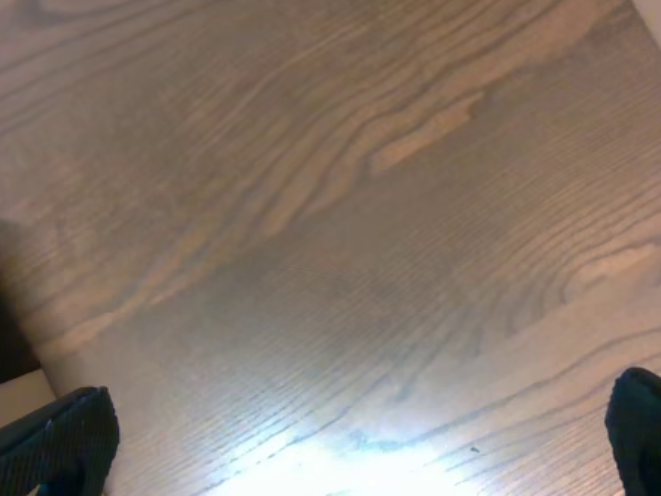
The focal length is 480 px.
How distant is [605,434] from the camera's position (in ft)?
1.363

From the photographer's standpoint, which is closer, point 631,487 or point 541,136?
point 631,487

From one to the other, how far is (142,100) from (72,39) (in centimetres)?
8.0

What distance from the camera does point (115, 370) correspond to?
16.53 inches

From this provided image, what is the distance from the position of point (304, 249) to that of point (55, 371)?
0.782ft

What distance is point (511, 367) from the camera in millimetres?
415

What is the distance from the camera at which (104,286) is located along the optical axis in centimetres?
41.9

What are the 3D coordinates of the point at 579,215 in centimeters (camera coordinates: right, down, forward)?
(21.8, -2.9, 41.3)

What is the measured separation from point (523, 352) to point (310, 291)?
7.58 inches

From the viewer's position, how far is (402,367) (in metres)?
0.416

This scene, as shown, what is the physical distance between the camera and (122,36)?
416 mm

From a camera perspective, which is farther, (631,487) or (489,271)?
(489,271)

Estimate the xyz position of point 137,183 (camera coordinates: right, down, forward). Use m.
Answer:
(-0.164, -0.055, 0.418)

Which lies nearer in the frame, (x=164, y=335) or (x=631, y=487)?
(x=631, y=487)

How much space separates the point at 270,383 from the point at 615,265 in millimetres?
318

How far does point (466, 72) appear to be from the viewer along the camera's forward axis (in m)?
0.413

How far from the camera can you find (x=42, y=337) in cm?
42.0

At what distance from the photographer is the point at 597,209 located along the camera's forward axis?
41.3 centimetres

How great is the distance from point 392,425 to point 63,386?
28.5cm

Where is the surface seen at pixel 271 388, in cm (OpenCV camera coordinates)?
(-5.0, 12.0, 41.8)

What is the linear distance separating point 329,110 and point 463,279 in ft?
0.608
